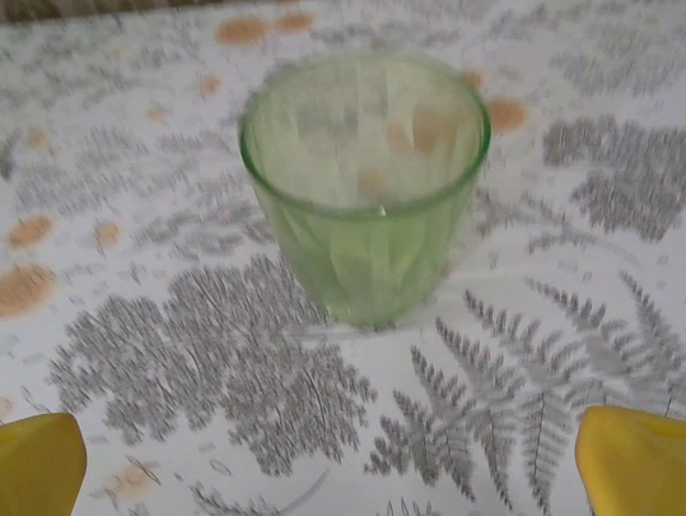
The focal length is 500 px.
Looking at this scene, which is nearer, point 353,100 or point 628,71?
point 353,100

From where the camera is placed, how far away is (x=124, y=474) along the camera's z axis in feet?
0.627

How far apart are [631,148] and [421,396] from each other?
7.44 inches

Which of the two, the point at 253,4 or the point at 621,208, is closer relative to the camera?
the point at 621,208

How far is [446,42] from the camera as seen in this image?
347 mm

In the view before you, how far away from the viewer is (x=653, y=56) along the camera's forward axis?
32.6 cm

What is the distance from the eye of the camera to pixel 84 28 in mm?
387

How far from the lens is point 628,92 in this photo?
307 mm

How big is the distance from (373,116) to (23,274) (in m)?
0.196

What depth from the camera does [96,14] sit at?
0.411 meters

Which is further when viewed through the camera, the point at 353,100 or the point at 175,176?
the point at 175,176

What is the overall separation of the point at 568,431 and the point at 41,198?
293 mm

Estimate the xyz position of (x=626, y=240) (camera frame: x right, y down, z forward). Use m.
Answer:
(0.137, -0.009, 0.243)

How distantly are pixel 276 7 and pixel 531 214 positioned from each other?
0.267m

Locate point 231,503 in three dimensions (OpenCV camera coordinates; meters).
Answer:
(-0.042, 0.091, 0.184)

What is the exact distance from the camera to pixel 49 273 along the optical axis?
9.78 inches

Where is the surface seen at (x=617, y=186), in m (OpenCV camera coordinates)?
(0.144, -0.037, 0.263)

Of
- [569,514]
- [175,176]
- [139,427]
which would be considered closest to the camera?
[569,514]

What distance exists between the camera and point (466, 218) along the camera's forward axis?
0.256m

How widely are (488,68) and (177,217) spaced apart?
22.1 cm

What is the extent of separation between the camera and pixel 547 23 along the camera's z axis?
354mm

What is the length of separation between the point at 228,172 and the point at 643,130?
9.41 inches

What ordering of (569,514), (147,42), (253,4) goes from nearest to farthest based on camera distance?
(569,514) → (147,42) → (253,4)
